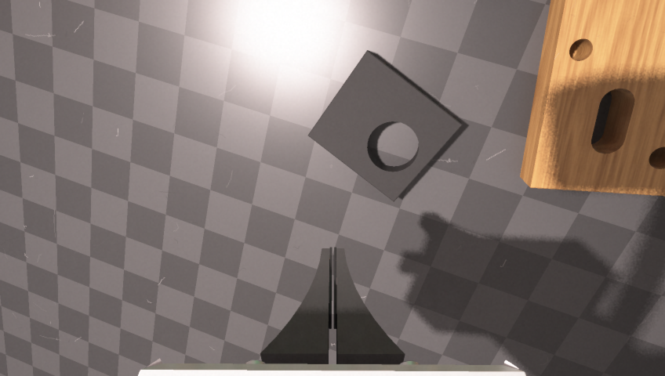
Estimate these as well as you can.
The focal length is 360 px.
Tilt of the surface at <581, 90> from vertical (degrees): 90°
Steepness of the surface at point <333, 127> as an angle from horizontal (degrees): 0°
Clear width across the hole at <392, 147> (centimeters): 2.8 cm
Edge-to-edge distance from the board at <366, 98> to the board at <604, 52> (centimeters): 3.4 cm
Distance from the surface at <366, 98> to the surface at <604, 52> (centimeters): 10.5 cm
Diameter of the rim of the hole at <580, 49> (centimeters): 0.9 cm
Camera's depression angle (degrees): 68°
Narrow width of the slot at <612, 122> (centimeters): 1.4 cm
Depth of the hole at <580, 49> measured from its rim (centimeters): 1.6 cm
